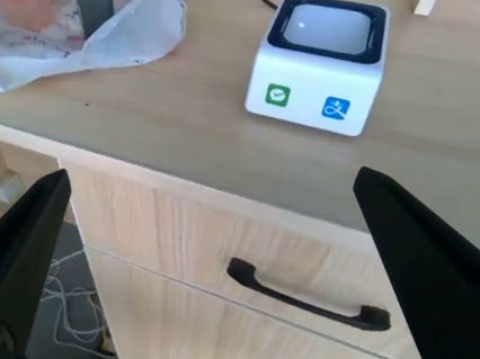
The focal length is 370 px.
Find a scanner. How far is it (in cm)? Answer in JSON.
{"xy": [319, 62], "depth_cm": 27.4}
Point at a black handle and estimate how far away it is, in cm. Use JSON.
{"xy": [308, 304], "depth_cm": 30.6}
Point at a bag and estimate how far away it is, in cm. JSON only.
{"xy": [32, 37], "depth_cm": 38.7}
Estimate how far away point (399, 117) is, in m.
0.326
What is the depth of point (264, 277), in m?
0.328
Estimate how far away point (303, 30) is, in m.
0.296
